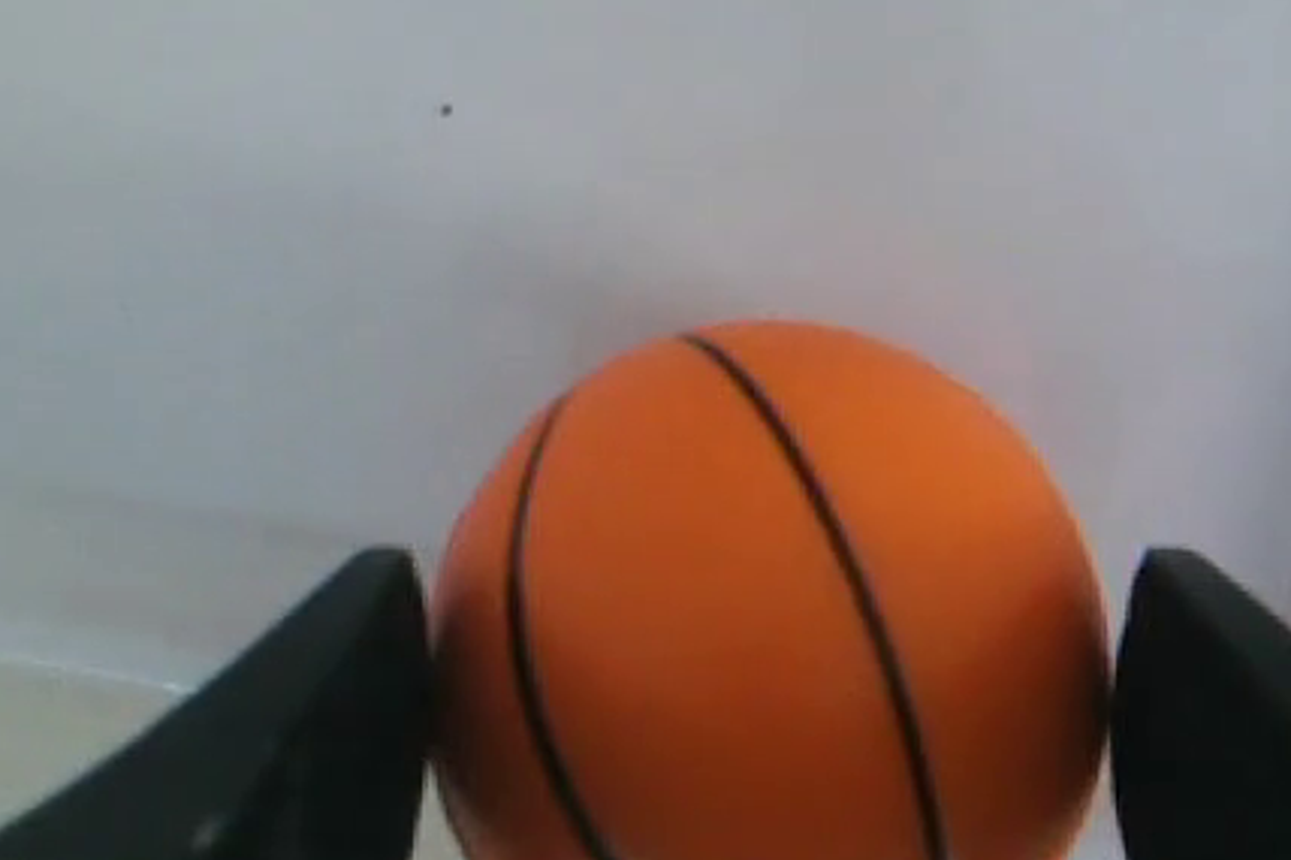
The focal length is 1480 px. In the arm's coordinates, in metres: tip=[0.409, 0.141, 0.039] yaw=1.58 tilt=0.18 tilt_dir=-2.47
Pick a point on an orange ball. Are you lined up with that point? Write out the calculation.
Orange ball: at (773, 626)
Going straight down, the gripper lands at: (779, 659)
Error right in the picture ≈ 0.000 m
Error up in the picture ≈ 0.010 m
Picture right, in the arm's axes = (cos(yaw), sin(yaw)) = (cos(1.58), sin(1.58)) = (-0.009, 1.000)
Picture up, in the arm's axes = (-sin(yaw), cos(yaw)) = (-1.000, -0.009)
Move = error right × picture right + error up × picture up = 0.000 × (-0.009, 1.000) + 0.010 × (-1.000, -0.009) = (-0.010, 0.000) m
New position = tip + move = (0.409, 0.141) + (-0.010, 0.000) = (0.399, 0.141) m
Length of the move = √((-0.010)² + 0.000²) = 0.010 m
Lined up (within 0.02 m)? 0.010 < 0.02, so yes
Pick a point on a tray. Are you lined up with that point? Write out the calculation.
Tray: at (372, 16)
Going straight down, the gripper lands at: (779, 659)
Error right in the picture ≈ -0.049 m
Error up in the picture ≈ 0.048 m
Picture right, in the arm's axes = (cos(yaw), sin(yaw)) = (cos(1.58), sin(1.58)) = (-0.009, 1.000)
Picture up, in the arm's axes = (-sin(yaw), cos(yaw)) = (-1.000, -0.009)
Move = error right × picture right + error up × picture up = -0.049 × (-0.009, 1.000) + 0.048 × (-1.000, -0.009) = (-0.048, -0.049) m
New position = tip + move = (0.409, 0.141) + (-0.048, -0.049) = (0.361, 0.092) m
Length of the move = √((-0.048)² + (-0.049)²) = 0.069 m
Lined up (within 0.02 m)? 0.069 ≥ 0.02, so no
